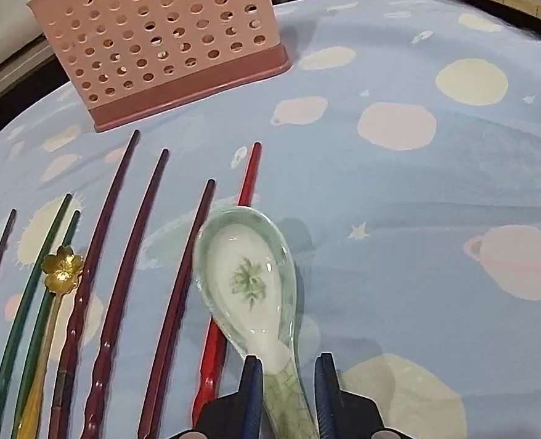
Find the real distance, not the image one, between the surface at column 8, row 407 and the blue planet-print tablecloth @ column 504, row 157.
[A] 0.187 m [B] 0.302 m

[B] 0.302 m

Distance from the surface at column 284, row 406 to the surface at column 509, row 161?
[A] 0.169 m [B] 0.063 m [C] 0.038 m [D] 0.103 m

[A] 0.169 m

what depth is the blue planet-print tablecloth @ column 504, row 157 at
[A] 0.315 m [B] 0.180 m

[B] 0.180 m

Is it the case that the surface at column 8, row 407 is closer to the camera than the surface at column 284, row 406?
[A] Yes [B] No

[B] No

